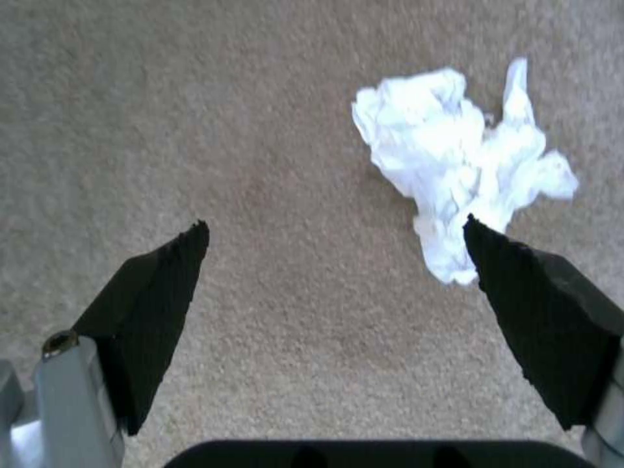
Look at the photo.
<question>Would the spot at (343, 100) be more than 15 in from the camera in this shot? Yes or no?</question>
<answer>no</answer>
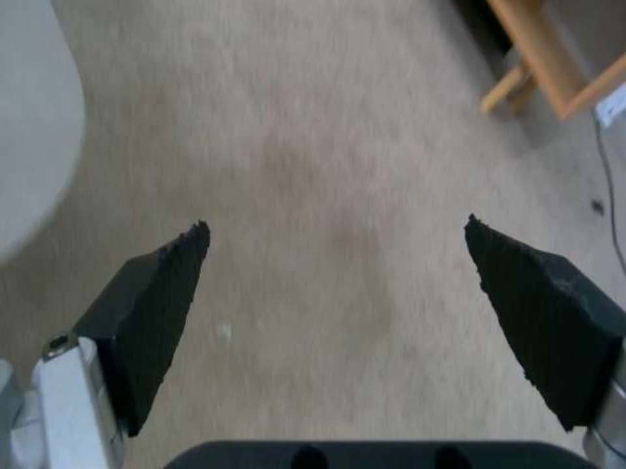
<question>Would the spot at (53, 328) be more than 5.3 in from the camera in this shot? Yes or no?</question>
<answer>yes</answer>
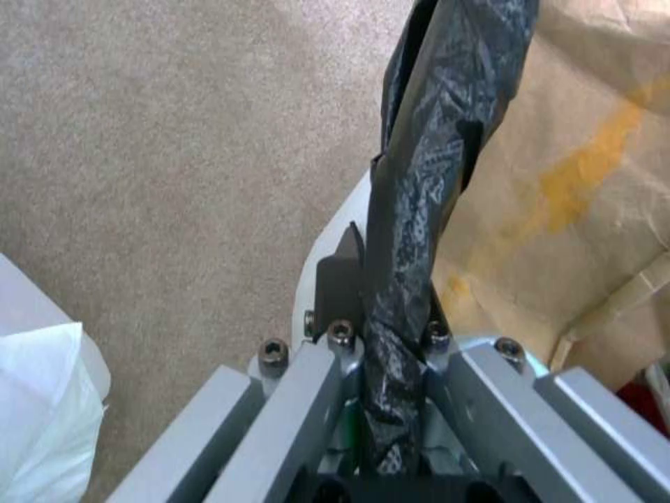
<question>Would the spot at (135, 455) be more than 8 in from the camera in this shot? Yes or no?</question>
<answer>yes</answer>
